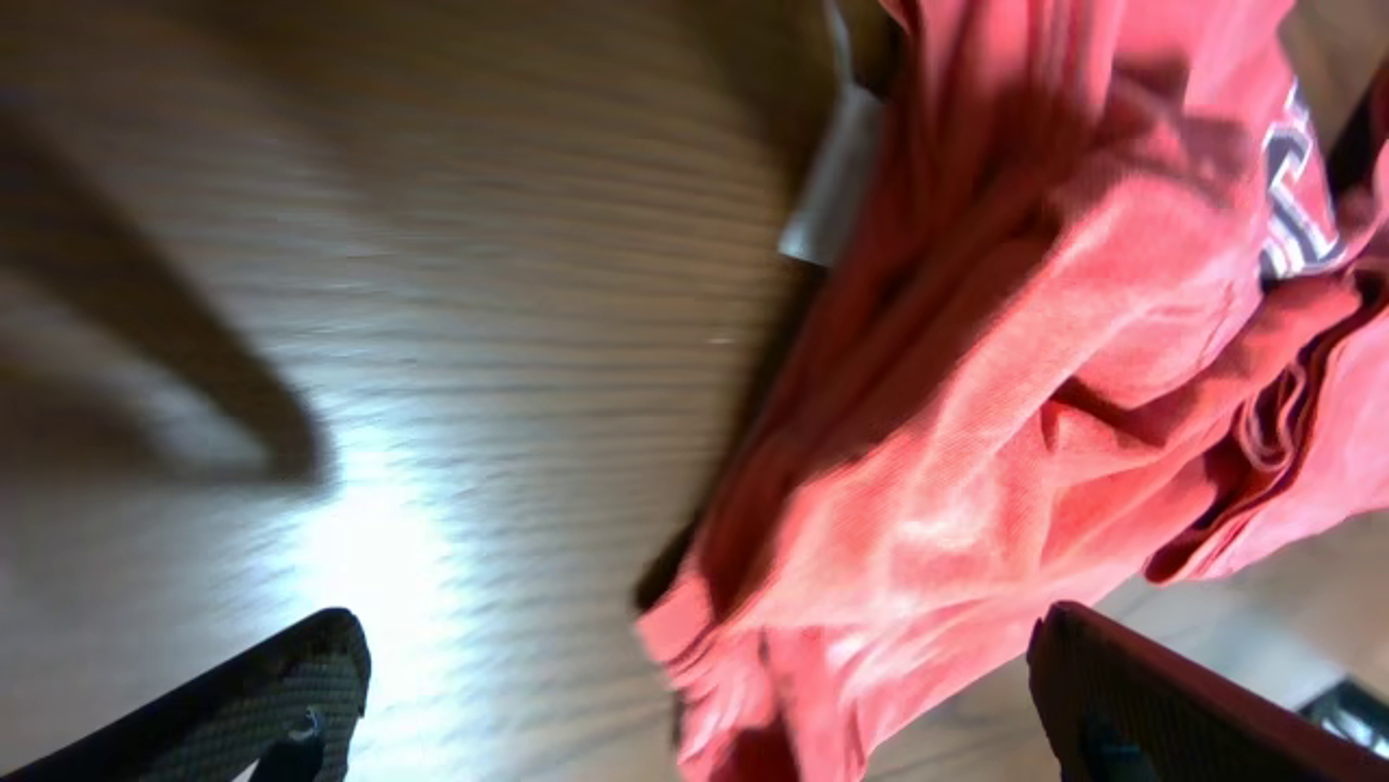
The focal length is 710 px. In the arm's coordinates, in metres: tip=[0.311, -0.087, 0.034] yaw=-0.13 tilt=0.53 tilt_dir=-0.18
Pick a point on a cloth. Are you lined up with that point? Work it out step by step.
Cloth: pixel (1049, 339)
Spot straight below the gripper: (566, 471)
Error right in the picture ≈ 0.081 m
Error up in the picture ≈ 0.024 m
Picture right, in the arm's axes = (cos(yaw), sin(yaw)) = (cos(-0.13), sin(-0.13)) = (0.992, -0.130)
Picture up, in the arm's axes = (-sin(yaw), cos(yaw)) = (0.130, 0.992)
Move = error right · picture right + error up · picture up = 0.081 · (0.992, -0.130) + 0.024 · (0.130, 0.992) = (0.083, 0.013) m
Goal = tip + move = (0.311, -0.087) + (0.083, 0.013) = (0.394, -0.074) m
Length of the move = √(0.083² + 0.013²) = 0.084 m
Lined up (within 0.02 m)? 0.084 ≥ 0.02, so no
